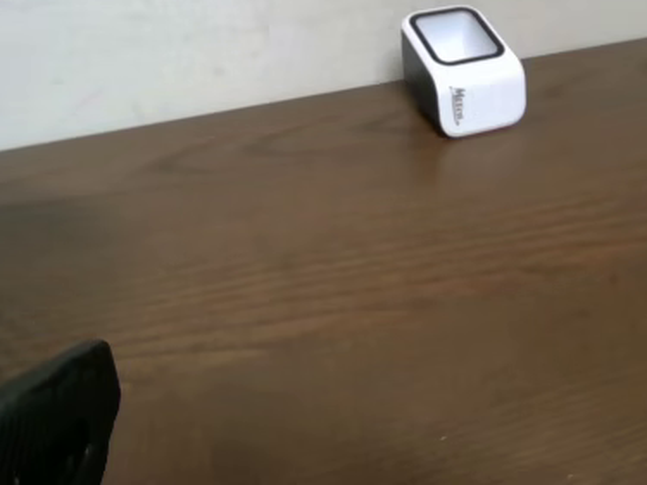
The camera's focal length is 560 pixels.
How far forward must the end effector still travel before its fingertips draw even with the white barcode scanner? around 417 mm
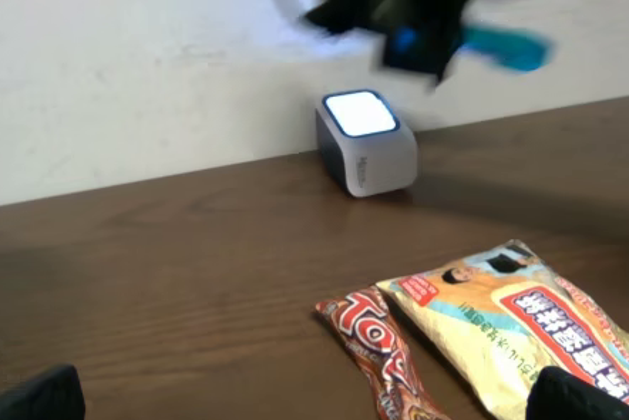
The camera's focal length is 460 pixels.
How far forward must the end effector still travel before its fingertips draw even with the packet at (x=513, y=322)? around 158 mm
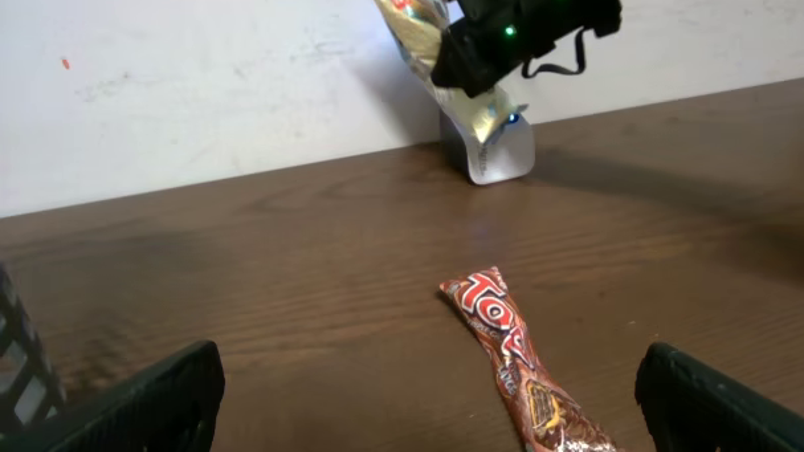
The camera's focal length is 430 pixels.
How far forward must the end effector still travel before its fingertips draw even with the red wrapper? around 88 mm
